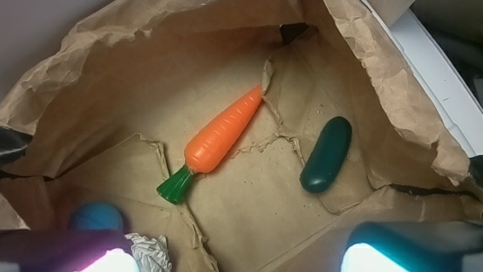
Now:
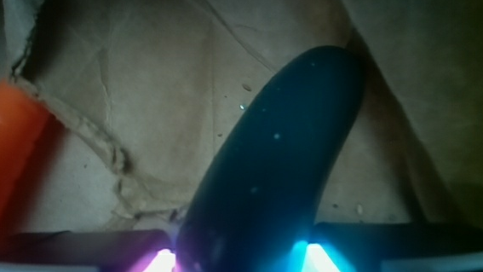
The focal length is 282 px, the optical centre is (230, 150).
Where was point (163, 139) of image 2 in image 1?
[291, 116]
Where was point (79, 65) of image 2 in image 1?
[274, 91]
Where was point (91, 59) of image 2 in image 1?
[277, 89]
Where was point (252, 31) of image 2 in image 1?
[328, 86]
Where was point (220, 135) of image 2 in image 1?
[308, 119]
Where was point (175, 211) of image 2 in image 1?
[290, 138]
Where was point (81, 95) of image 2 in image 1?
[273, 100]
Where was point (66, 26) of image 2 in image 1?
[273, 79]
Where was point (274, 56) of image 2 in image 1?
[333, 96]
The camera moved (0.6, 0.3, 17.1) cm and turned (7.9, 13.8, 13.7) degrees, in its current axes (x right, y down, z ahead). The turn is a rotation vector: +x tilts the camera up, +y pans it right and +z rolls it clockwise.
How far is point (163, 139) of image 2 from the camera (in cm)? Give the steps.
Same point in image 1: (291, 116)
Lens distortion: small
Corrected for the turn = (291, 116) rotated by (-7.9, -13.8, -13.7) degrees = (218, 150)
Shift in x = 218 - 163 = 55 px
Pixels from centre = 218 - 230 = -12 px
Depth = (focal length * move right - pixels from centre * move ahead) / shift = (282 * 0.6 - (-12) * 17.1) / 55 = (169.2 - (-205.2)) / 55 = 374.4 / 55 = 6.8 cm
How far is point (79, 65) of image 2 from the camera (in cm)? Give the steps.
Same point in image 1: (274, 91)
Lens distortion: small
Corrected for the turn = (274, 91) rotated by (-7.9, -13.8, -13.7) degrees = (196, 130)
Shift in x = 196 - 79 = 117 px
Pixels from centre = 196 - 230 = -34 px
Depth = (focal length * move right - pixels from centre * move ahead) / shift = (282 * 0.6 - (-34) * 17.1) / 117 = (169.2 - (-581.4)) / 117 = 750.6 / 117 = 6.4 cm
